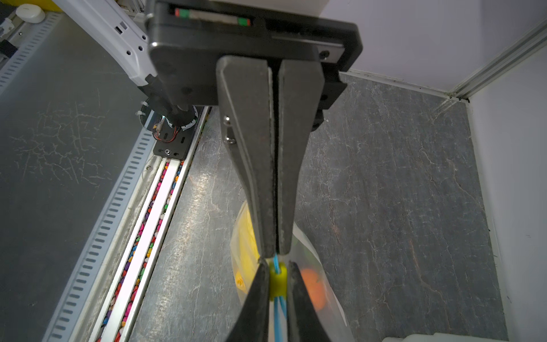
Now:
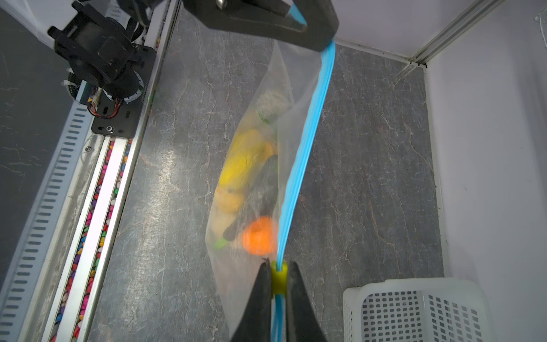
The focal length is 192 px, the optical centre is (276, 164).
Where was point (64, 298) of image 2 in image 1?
[112, 303]
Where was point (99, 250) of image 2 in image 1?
[146, 260]
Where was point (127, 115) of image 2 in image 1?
[182, 141]
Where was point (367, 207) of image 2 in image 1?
[407, 245]
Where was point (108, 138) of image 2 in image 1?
[164, 160]
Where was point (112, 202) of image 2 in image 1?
[161, 216]
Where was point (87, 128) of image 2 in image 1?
[150, 150]
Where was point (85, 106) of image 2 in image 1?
[151, 132]
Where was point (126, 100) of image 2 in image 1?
[182, 128]
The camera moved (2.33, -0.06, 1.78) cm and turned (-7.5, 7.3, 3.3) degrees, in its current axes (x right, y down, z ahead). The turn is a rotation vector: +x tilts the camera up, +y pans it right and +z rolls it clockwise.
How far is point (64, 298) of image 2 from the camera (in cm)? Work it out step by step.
Same point in image 1: (112, 303)
Lens distortion: small, but non-square pixels can throw off triangulation
Estimated depth ≈ 31.6 cm
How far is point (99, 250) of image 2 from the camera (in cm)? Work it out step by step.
Same point in image 1: (146, 260)
Lens distortion: small, but non-square pixels can throw off triangulation
Estimated depth ≈ 34.0 cm
